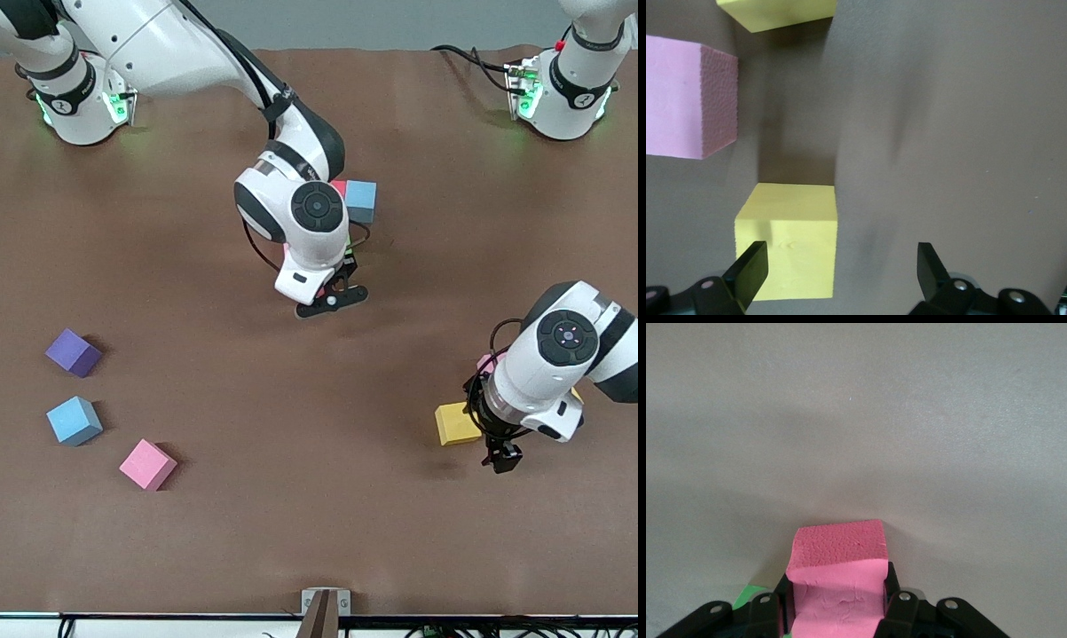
Question: does the pink block at 836,576 exceed 6 centimeters in distance from the camera
Reply YES or NO.
Answer: YES

Question: Let me know the depth of pixel 802,350. (in cm) Answer in a sentence.
Answer: I'd estimate 16.0 centimeters.

Question: What distance separates pixel 742,418 from the camera? (in cm) Answer in a sentence.
Answer: It's roughly 17.0 centimeters from the lens.

Question: Estimate the real-world distance between the pink block at 836,576 and pixel 825,355. (in cm) Tell me briefly.
Answer: Estimated: 13.3 centimeters.

